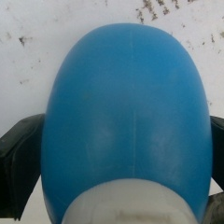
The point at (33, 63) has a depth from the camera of 20.3 cm.
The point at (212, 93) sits 21.7 cm from the camera.
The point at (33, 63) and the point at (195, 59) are 16.4 cm apart.
